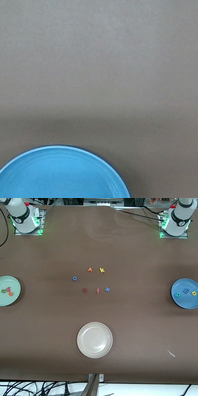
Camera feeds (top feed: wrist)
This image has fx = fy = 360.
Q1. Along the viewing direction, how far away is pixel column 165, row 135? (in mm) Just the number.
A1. 485

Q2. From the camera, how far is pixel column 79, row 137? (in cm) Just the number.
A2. 48.0

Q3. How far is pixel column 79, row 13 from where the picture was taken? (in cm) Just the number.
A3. 46.3

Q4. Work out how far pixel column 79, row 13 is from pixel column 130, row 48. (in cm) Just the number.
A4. 7.9

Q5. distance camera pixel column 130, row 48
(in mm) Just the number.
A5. 470

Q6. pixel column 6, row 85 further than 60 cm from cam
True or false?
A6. False

